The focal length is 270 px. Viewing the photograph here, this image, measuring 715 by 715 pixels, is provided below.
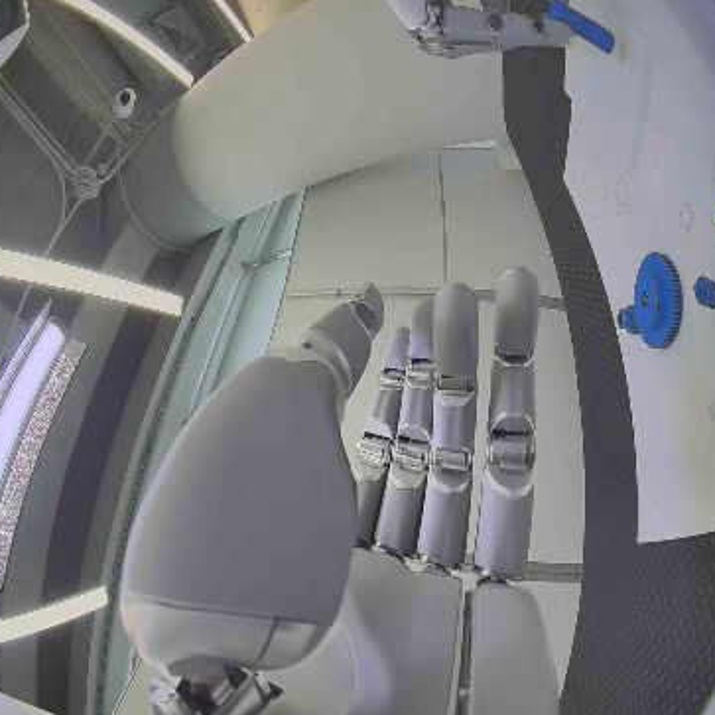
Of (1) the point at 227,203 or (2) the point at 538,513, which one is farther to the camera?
(1) the point at 227,203

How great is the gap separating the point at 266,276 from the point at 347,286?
87.4 centimetres

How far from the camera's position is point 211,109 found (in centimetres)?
104.6

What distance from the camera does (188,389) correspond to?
4.745 feet

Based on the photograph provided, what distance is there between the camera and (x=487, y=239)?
1209mm

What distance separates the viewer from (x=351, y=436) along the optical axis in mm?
985

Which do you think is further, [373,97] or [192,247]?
[192,247]

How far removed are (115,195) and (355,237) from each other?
5.628 feet

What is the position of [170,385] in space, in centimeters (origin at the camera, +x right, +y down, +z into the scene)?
(-111.6, 11.2, 135.0)

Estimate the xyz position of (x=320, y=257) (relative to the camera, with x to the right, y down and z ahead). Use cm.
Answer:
(-20.4, -45.8, 147.8)

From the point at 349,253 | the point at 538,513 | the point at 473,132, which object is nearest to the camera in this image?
the point at 538,513

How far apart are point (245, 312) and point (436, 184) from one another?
56.18 inches

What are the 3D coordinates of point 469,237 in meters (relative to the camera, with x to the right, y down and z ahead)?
(0.559, -0.478, 1.242)

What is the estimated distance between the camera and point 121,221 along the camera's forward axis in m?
1.329

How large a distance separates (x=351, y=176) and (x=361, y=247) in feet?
1.967

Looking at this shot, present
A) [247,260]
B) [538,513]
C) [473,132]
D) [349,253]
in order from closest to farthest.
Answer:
[538,513]
[473,132]
[349,253]
[247,260]

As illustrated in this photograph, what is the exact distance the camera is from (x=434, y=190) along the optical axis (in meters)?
1.431

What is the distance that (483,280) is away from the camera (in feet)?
3.721

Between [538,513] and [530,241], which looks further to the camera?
[530,241]

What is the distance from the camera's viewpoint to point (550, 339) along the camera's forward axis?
99.6 centimetres

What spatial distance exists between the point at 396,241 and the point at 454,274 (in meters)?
0.343

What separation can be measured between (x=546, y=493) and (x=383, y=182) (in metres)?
1.573

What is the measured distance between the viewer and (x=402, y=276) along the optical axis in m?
1.259
